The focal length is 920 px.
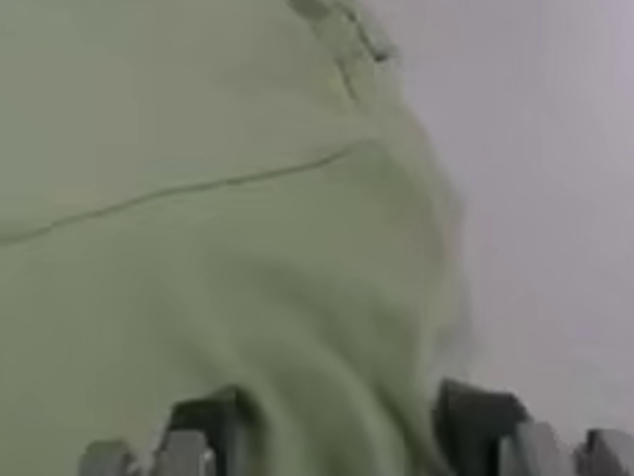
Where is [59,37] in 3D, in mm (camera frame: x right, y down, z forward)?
(-128, -100, 454)

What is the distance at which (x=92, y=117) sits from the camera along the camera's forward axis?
382 mm

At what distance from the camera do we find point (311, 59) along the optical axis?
42.0 centimetres

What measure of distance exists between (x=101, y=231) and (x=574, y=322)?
152 mm

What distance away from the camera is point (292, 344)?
9.76 inches

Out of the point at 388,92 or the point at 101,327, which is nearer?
the point at 101,327

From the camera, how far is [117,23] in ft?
1.523

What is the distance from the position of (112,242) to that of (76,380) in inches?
2.39

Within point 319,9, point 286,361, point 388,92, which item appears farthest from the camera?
point 319,9

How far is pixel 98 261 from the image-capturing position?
0.945 ft

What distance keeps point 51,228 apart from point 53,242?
0.037ft

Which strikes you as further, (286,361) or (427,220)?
(427,220)

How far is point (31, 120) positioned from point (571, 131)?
0.220 m

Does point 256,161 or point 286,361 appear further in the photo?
point 256,161

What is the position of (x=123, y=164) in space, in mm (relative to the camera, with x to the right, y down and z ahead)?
(-73, -28, 348)

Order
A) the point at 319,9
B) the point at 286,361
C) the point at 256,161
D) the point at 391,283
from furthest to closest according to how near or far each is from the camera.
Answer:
the point at 319,9, the point at 256,161, the point at 391,283, the point at 286,361

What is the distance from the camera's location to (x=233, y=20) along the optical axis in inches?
18.23

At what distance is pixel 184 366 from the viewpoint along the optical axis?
0.248m

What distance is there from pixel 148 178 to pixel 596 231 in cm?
16.0

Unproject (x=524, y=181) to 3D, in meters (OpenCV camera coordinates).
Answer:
(0.076, -0.021, 0.333)

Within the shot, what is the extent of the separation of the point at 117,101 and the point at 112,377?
0.177m

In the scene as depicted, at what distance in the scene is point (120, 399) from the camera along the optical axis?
24.1cm

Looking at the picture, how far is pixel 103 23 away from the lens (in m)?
0.465
